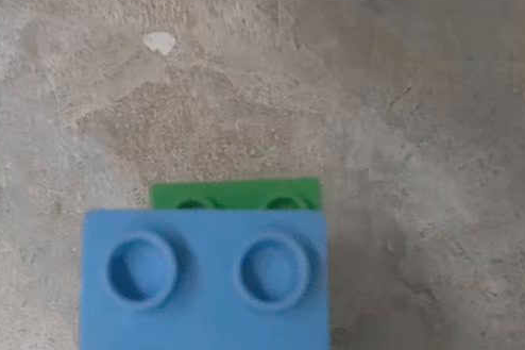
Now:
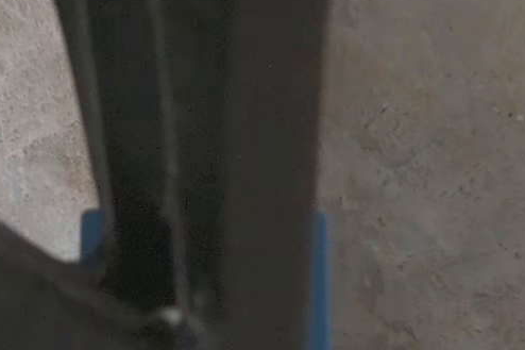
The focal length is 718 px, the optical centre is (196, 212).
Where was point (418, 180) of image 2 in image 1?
[439, 154]
